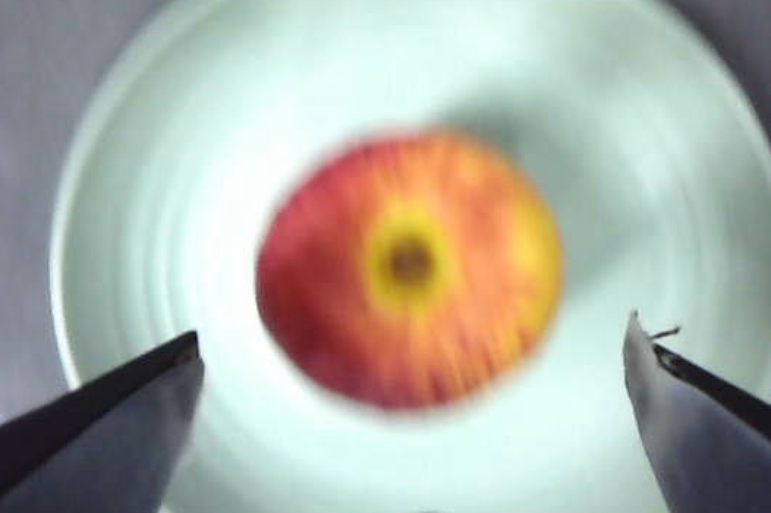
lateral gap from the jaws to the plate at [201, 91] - 64 mm to the left.
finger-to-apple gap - 17 mm.
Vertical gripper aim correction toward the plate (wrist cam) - Up.
